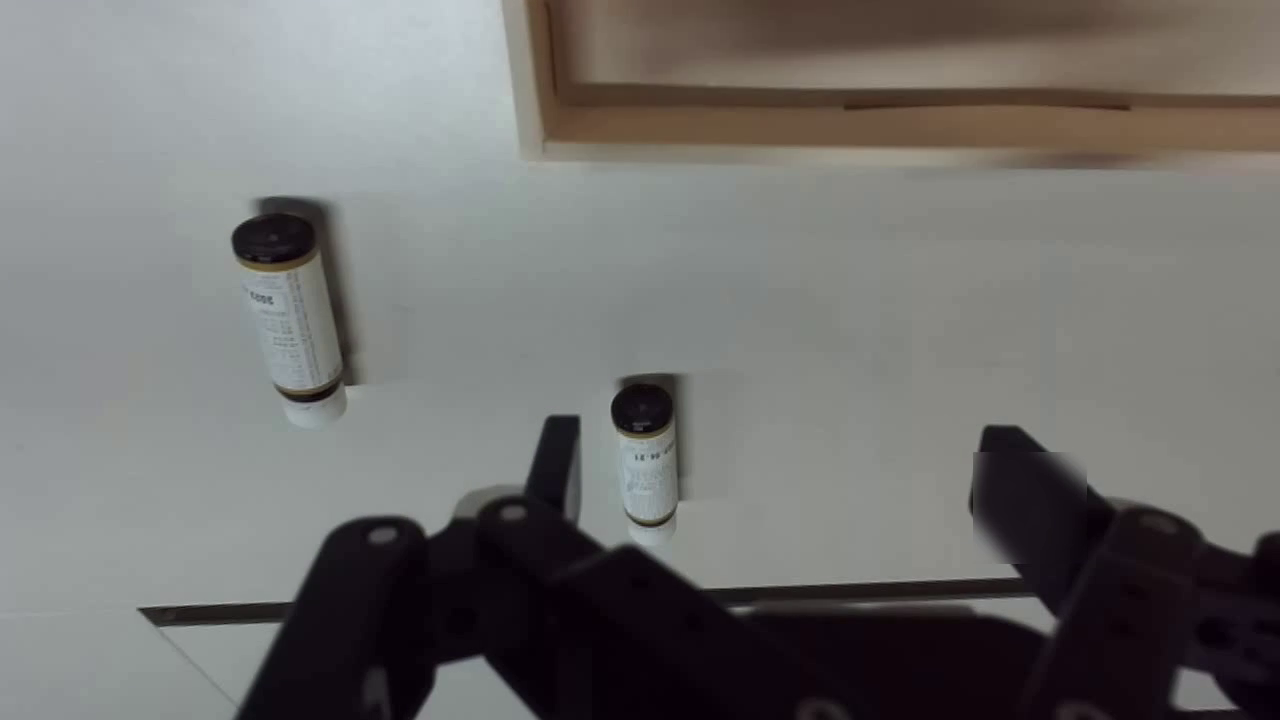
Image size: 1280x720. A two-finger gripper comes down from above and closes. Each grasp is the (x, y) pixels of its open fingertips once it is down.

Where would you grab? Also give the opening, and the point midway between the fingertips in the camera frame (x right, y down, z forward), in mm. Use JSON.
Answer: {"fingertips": [[243, 310], [371, 319]], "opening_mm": 43, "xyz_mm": [-117, -17, 255]}

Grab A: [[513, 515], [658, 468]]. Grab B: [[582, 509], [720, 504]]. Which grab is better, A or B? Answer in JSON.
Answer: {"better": "B", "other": "finger_hits_object"}

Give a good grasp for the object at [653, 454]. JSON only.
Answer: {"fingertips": [[596, 474], [701, 472]]}

